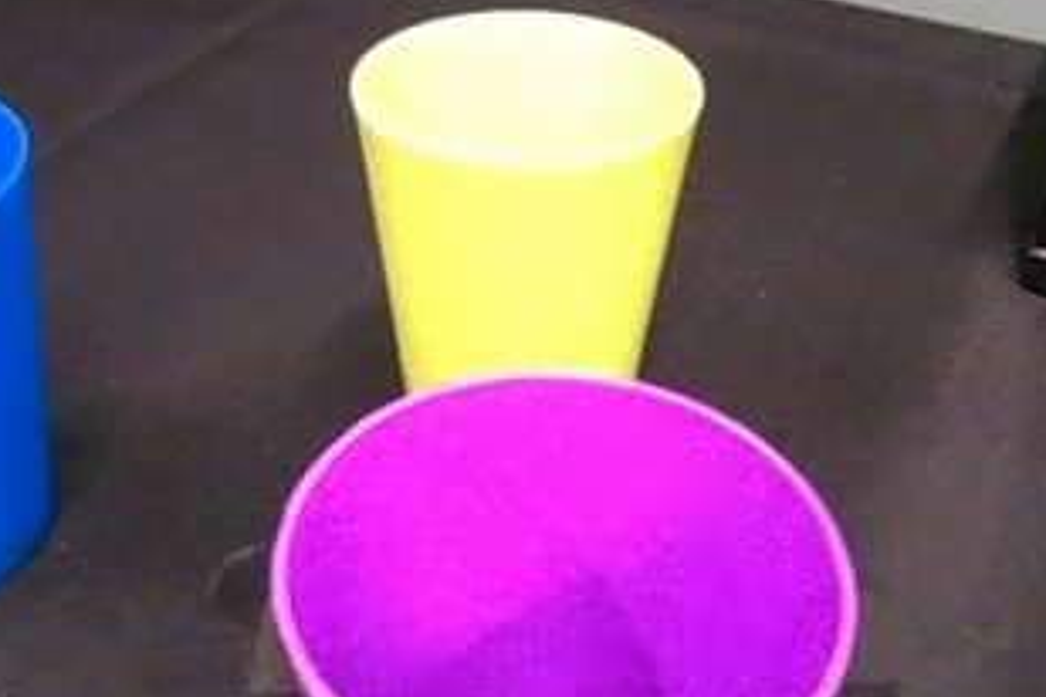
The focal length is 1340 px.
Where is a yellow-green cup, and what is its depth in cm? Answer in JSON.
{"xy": [523, 130], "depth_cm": 27.8}
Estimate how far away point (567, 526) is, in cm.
18.3
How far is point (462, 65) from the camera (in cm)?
26.9
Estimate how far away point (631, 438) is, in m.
0.173
